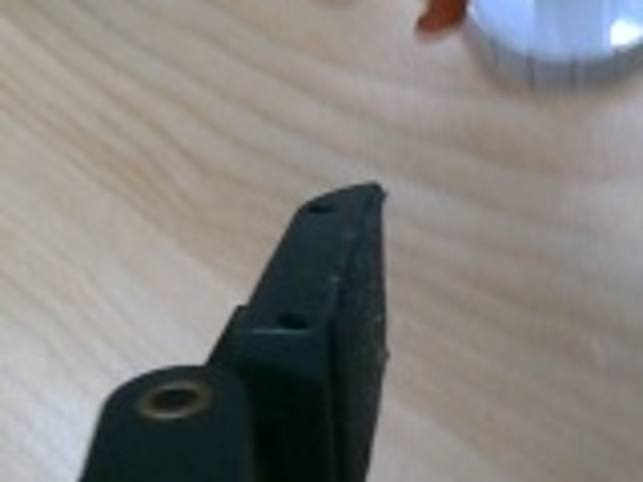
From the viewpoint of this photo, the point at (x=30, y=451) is 22.0 cm away.
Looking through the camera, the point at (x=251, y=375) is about 7.8 cm away.
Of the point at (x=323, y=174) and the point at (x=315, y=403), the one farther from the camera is the point at (x=323, y=174).
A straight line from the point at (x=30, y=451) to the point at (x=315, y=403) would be 16.1 cm long.
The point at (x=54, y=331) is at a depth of 22.6 cm.
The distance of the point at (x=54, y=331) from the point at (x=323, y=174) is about 7.6 cm.
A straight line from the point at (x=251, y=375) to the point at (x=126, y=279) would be 15.2 cm long.
